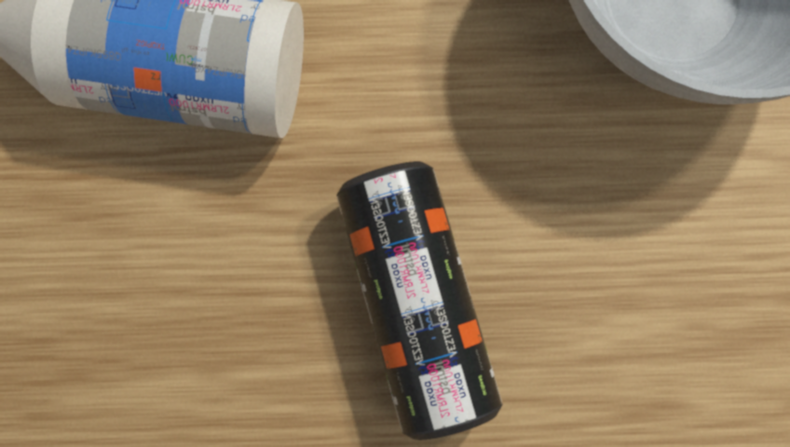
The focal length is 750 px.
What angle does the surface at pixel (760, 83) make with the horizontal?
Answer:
64 deg.
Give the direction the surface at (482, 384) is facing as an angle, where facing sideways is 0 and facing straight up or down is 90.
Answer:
47 deg.
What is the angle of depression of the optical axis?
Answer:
84 deg.
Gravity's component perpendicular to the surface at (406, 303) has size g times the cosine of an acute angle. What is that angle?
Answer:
15 deg.
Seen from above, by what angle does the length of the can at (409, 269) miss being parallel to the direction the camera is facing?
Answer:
17 deg.
